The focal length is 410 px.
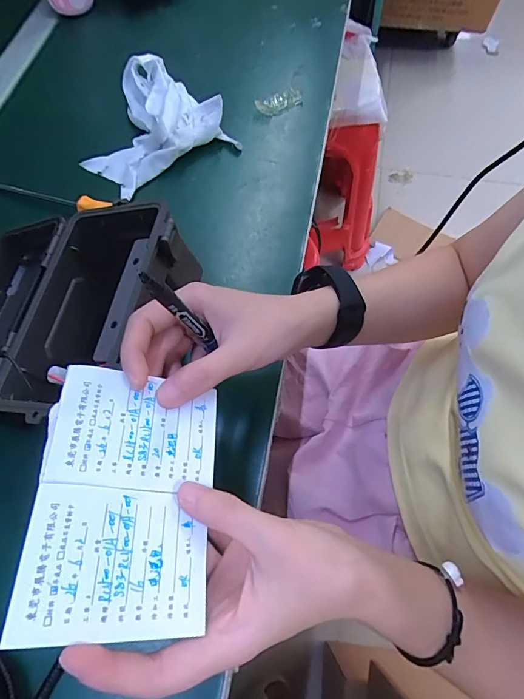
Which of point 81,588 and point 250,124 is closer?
point 81,588

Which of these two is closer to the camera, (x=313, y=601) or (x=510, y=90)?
(x=313, y=601)

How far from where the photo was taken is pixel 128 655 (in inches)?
7.08

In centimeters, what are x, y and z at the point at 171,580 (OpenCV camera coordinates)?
(-4.4, 11.4, 20.2)

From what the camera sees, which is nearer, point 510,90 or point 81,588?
point 81,588

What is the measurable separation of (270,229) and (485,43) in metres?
1.608

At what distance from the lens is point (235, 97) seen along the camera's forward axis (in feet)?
1.647

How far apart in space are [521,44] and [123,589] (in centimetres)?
203.7

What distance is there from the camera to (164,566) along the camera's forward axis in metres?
0.204

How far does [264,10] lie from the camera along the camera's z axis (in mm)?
549

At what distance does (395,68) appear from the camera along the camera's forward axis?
133.9 cm

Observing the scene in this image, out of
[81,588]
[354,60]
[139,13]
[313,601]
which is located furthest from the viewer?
[354,60]

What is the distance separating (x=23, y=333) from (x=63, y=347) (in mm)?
36

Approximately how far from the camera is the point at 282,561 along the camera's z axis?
20.5cm

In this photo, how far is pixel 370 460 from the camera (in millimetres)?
419

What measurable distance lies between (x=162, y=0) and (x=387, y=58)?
105.4cm

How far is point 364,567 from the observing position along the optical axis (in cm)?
22.1

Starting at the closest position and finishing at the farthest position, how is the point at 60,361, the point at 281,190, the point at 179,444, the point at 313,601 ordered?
1. the point at 313,601
2. the point at 179,444
3. the point at 60,361
4. the point at 281,190

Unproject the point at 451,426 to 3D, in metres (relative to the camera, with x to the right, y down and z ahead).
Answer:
(0.167, 0.067, 0.361)

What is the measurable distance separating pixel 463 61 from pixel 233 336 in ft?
5.599

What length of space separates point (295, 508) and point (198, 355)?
0.223 metres

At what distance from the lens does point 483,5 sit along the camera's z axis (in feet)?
4.110

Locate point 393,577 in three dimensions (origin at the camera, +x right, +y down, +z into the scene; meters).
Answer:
(0.076, 0.131, 0.235)
